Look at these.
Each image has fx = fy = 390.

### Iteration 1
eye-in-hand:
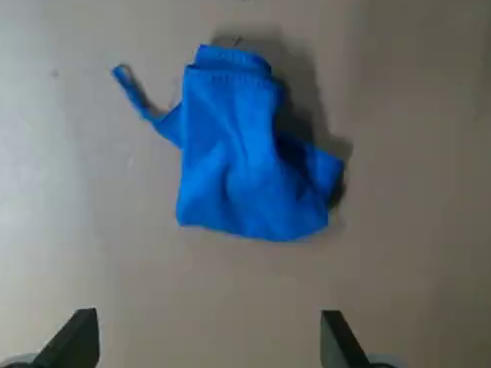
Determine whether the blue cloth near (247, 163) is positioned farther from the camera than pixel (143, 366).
No

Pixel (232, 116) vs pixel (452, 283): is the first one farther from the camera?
No

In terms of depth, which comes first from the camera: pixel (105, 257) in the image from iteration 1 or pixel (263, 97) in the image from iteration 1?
pixel (263, 97) in the image from iteration 1

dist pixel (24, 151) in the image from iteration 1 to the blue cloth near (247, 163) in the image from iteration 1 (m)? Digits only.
0.181


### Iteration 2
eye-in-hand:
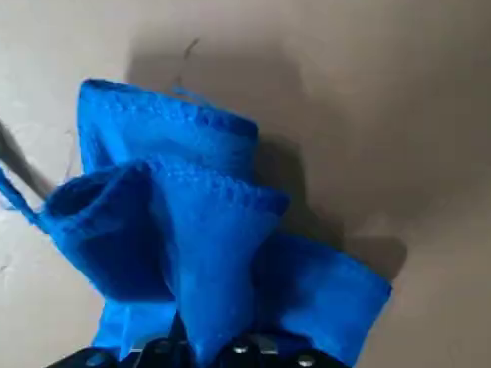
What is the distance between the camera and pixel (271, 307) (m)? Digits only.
0.135

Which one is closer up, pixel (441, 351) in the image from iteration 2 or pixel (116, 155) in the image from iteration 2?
pixel (116, 155) in the image from iteration 2

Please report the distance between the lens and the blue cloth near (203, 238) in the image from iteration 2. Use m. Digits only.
0.104

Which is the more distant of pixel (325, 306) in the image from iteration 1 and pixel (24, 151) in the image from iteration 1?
pixel (325, 306) in the image from iteration 1

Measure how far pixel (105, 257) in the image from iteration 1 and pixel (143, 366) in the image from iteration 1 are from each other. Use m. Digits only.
0.141

